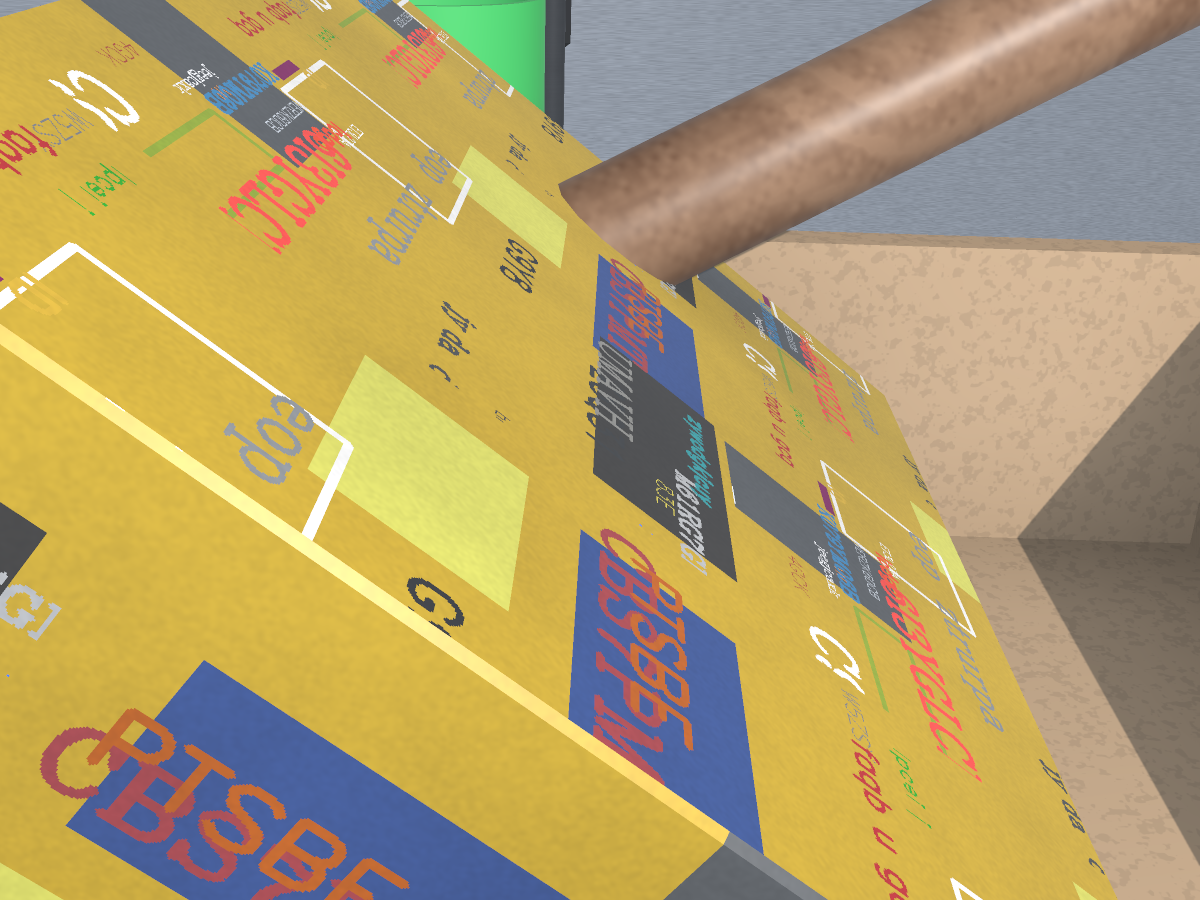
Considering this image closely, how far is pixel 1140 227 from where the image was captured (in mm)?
3120

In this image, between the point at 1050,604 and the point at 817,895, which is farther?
the point at 1050,604

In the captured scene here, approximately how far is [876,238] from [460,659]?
23.4cm

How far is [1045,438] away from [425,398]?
23.1 centimetres

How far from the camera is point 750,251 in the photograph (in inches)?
12.19

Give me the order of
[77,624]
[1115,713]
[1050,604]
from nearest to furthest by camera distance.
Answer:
[77,624]
[1115,713]
[1050,604]

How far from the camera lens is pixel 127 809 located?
0.107 metres

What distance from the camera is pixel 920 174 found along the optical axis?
2962mm

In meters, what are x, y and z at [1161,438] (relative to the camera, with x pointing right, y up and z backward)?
(0.132, 0.003, -0.326)

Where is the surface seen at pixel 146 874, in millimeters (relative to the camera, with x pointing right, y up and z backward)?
(-36, -33, -109)

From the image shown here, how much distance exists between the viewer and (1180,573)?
0.323 meters

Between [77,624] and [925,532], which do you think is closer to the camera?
[77,624]

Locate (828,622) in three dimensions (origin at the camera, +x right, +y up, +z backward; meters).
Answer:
(0.027, -0.020, -0.161)

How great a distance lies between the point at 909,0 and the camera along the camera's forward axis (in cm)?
280.5

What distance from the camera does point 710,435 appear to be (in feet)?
0.609

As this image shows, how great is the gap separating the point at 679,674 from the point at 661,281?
122 mm

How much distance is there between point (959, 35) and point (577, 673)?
0.162 m

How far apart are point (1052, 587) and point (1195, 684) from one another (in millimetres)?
42

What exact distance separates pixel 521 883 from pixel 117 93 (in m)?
0.084

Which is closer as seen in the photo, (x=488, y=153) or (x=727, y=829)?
(x=727, y=829)

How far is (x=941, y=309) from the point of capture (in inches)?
12.37

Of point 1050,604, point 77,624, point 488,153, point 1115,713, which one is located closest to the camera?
point 77,624

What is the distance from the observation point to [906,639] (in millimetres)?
177
